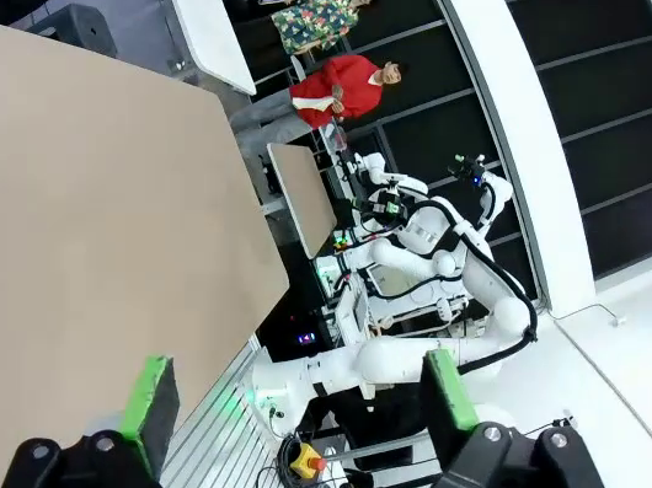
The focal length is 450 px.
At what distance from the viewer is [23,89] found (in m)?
0.442

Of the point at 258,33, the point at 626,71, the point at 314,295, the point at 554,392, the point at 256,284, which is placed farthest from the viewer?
the point at 626,71

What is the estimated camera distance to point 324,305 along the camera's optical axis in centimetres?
206.3

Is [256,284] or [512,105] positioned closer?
[256,284]

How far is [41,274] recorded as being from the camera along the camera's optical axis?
41.0 centimetres

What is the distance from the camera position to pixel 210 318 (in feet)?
2.476

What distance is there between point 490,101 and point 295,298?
3302 millimetres

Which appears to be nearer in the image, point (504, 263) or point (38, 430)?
point (38, 430)

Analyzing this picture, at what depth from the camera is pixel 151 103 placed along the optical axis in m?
0.785

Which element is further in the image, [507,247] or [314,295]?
[507,247]

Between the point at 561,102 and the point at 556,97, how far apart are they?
7.4 cm

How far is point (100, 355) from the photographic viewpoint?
1.512 ft

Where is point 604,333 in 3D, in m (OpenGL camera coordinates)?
(2.743, -0.880, -3.736)

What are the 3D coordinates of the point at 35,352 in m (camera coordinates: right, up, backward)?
(-0.287, -0.109, -0.368)

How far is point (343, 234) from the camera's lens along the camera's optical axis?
2892 millimetres

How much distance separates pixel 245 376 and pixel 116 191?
2.155 ft

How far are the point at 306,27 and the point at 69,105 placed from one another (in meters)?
2.573

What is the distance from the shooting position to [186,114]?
92.4 centimetres

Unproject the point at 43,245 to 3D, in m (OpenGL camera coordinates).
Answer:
(-0.312, -0.002, -0.426)

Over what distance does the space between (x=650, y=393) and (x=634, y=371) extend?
0.364m

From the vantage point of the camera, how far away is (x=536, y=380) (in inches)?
143.61

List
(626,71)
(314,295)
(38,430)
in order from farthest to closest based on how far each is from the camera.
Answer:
(626,71), (314,295), (38,430)

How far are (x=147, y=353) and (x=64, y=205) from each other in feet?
0.724
